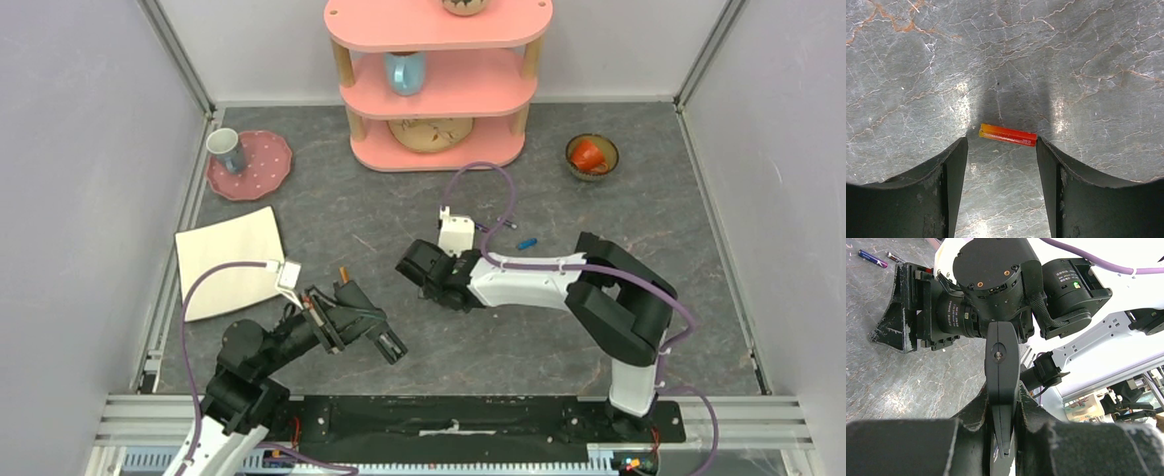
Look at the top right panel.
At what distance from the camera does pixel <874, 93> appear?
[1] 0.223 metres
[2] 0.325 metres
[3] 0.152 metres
[3]

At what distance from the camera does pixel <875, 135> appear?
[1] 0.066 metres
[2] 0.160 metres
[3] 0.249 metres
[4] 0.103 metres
[2]

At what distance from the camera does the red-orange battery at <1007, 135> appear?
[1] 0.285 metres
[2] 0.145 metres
[2]

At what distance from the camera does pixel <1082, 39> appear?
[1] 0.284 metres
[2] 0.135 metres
[2]

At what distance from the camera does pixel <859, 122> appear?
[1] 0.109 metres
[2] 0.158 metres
[2]

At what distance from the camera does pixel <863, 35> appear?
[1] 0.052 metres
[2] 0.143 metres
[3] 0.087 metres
[2]

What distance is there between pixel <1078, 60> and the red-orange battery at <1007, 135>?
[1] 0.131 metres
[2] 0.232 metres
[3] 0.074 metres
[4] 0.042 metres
[3]

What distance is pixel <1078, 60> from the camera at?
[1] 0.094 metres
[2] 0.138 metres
[2]

